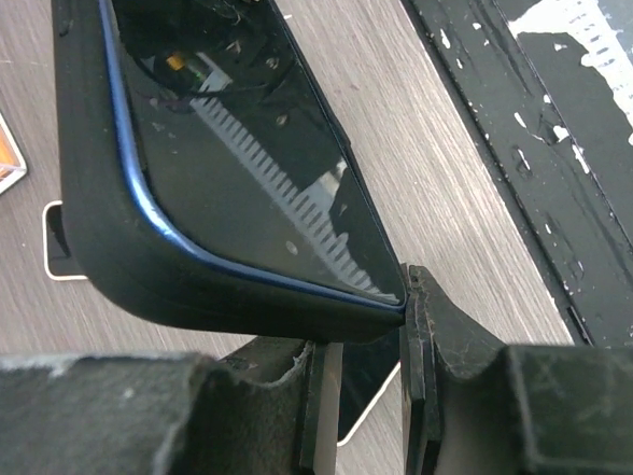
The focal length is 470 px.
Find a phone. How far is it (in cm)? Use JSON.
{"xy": [60, 265], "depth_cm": 44.3}
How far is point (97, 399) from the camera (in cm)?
3.2
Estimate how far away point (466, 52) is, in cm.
39.6
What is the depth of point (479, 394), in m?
0.048
